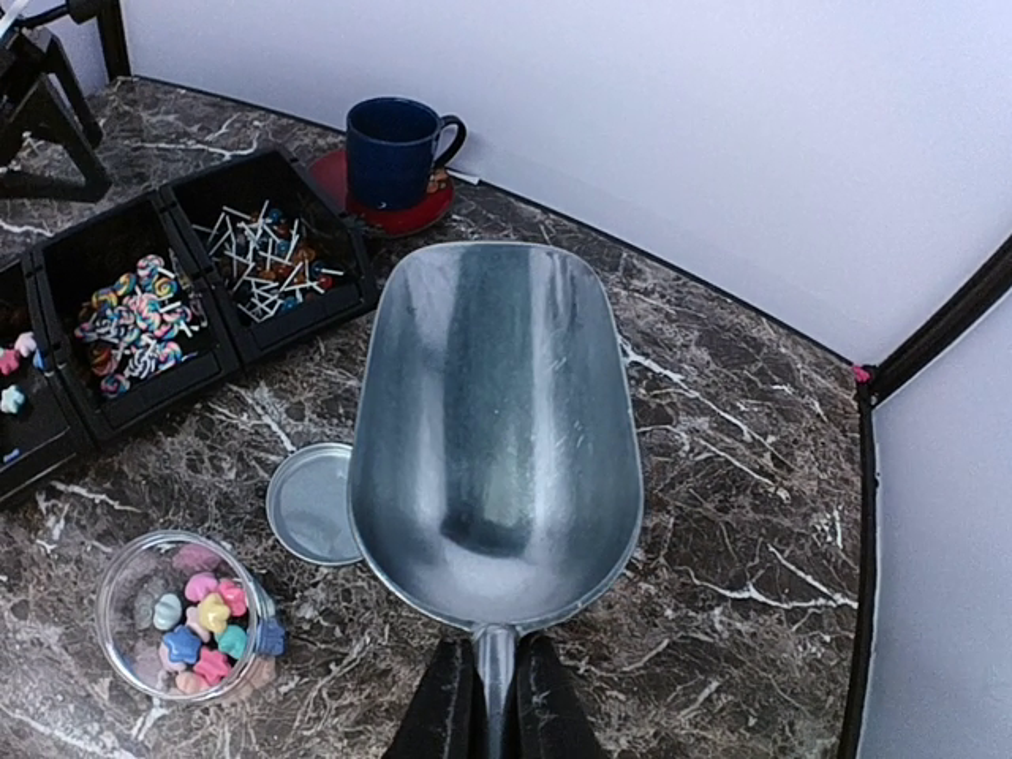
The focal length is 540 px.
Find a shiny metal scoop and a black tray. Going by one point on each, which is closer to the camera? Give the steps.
Shiny metal scoop: pixel (497, 481), depth ≈ 11.8 cm
Black tray: pixel (272, 174), depth ≈ 44.8 cm
Comparison: 11.8 < 44.8
Answer: shiny metal scoop
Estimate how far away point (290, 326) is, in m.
0.377
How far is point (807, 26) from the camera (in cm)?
34.2
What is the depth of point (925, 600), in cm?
36.5
